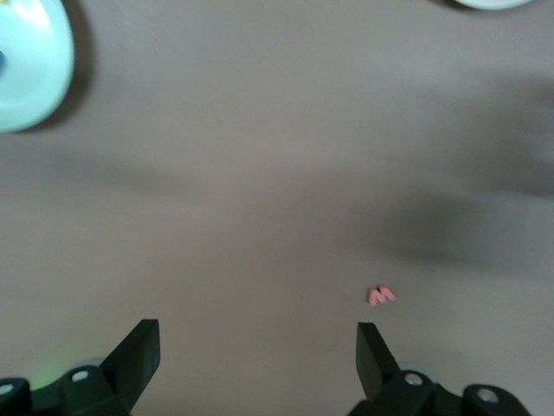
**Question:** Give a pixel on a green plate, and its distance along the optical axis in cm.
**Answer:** x=35, y=79, 37 centimeters

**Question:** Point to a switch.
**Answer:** Not in this picture

